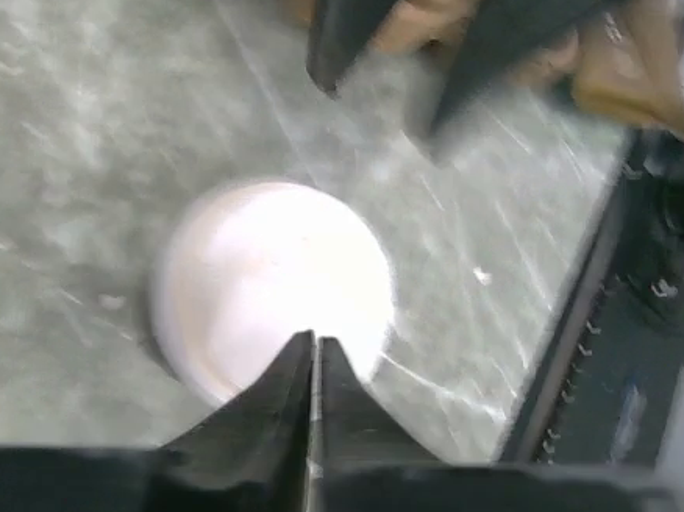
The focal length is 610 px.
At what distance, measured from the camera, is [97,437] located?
281mm

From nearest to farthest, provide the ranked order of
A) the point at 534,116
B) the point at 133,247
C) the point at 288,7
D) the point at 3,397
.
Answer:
the point at 3,397 < the point at 133,247 < the point at 288,7 < the point at 534,116

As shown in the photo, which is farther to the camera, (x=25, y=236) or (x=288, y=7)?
(x=288, y=7)

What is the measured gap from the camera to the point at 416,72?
1.402 ft

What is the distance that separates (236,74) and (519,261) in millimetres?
237

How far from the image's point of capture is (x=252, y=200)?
0.215 metres

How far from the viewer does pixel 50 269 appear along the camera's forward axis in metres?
0.285

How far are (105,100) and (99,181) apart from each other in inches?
1.71

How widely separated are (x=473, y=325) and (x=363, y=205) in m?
0.113

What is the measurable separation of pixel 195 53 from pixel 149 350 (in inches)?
6.54

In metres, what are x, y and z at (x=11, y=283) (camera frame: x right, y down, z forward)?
(-0.150, 0.012, 0.276)

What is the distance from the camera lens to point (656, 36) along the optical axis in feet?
1.723

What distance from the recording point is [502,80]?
0.183 metres

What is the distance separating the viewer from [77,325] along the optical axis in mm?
286

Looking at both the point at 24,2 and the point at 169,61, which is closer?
the point at 24,2

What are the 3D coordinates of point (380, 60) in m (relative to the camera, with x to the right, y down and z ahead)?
(0.025, -0.130, 0.412)

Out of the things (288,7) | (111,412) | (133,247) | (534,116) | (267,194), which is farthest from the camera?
(534,116)

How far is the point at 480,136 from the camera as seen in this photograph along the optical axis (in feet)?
1.470

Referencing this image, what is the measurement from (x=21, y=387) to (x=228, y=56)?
208 mm

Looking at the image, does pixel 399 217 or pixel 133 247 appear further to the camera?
pixel 399 217

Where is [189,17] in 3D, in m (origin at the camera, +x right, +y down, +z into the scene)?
(-0.086, -0.134, 0.346)

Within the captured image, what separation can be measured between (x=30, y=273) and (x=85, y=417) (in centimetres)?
7.1

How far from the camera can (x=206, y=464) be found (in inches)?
2.86
